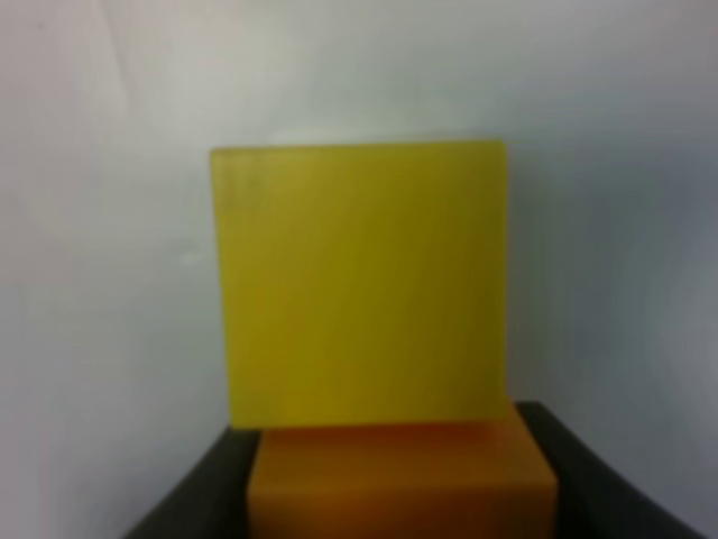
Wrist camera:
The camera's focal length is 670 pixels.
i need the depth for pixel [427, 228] 9.3cm
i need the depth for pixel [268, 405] 9.8cm
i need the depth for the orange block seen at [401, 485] 9.4cm
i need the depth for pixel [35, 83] 12.7cm
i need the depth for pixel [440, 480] 9.5cm
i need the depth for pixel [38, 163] 12.9cm
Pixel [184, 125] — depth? 12.9cm
